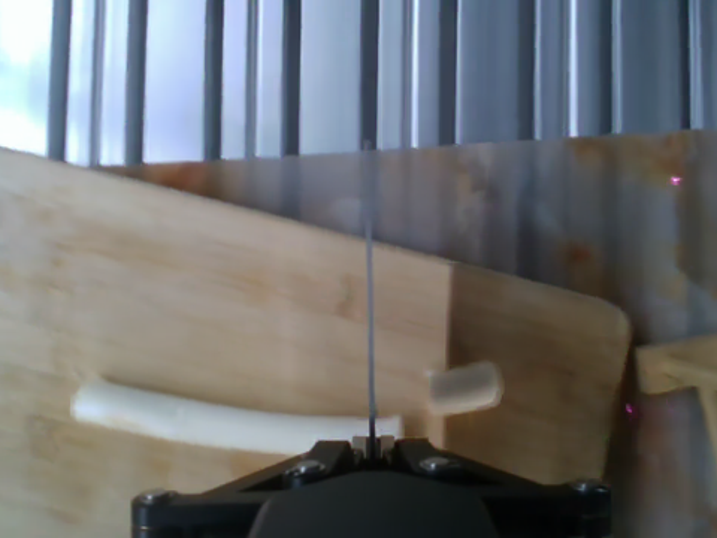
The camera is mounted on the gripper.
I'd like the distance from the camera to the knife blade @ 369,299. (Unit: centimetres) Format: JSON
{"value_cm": 31.5}

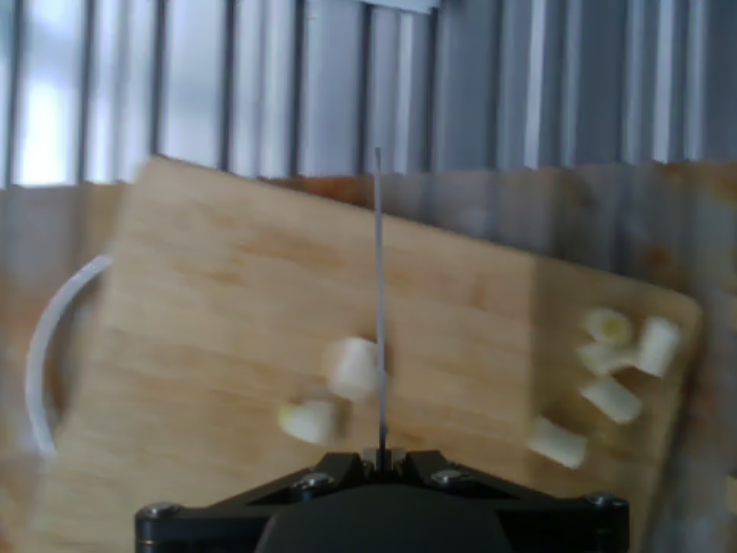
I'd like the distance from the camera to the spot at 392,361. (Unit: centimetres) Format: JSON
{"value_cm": 39.2}

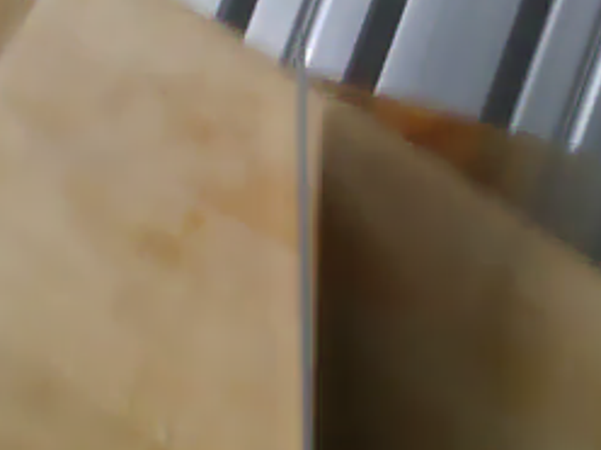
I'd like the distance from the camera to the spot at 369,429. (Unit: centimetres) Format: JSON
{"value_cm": 23.3}

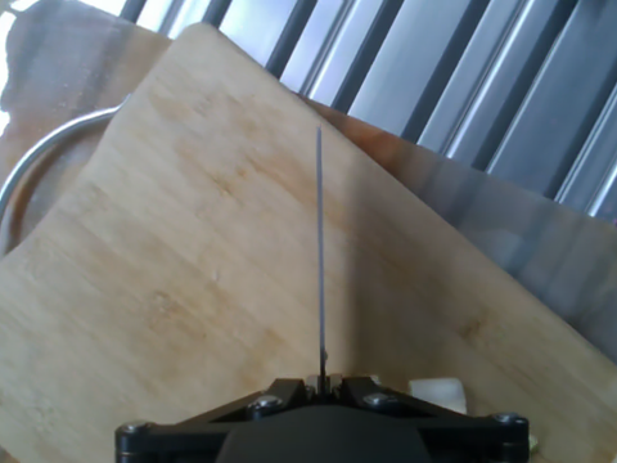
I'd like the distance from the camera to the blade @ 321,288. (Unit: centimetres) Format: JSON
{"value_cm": 29.1}

